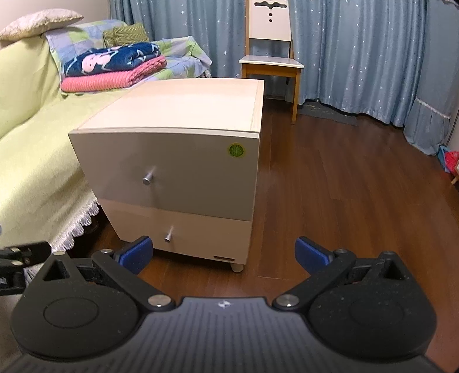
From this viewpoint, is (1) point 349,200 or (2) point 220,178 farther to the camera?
(1) point 349,200

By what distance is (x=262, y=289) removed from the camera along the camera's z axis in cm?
58.0

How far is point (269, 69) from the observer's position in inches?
45.69

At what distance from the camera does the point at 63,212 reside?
18.88 inches

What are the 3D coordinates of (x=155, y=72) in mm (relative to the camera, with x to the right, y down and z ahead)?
(-363, -567, 938)

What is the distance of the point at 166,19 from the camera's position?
118.4 cm

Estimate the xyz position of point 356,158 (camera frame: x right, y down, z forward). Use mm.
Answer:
(730, -158, 1107)

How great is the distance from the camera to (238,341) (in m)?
0.041

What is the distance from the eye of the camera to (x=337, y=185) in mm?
939

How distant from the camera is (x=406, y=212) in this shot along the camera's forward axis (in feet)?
2.593

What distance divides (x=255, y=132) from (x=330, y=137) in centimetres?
117.1

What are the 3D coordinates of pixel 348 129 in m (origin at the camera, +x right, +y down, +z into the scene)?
(0.872, -0.417, 1.400)

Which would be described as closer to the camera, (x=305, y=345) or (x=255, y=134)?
(x=305, y=345)

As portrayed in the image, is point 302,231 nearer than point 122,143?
No

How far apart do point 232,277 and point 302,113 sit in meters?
1.350

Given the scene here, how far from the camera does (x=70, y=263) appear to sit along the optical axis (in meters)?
0.066

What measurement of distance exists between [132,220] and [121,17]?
68.61 inches

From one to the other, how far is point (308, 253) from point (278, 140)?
3.913ft

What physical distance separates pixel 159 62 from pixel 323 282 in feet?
3.729

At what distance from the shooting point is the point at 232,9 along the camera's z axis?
107.3 centimetres

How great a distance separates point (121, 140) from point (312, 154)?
1.013 meters

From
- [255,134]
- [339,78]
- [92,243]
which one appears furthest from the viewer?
[339,78]

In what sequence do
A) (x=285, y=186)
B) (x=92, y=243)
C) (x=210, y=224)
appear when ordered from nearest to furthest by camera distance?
(x=210, y=224)
(x=92, y=243)
(x=285, y=186)
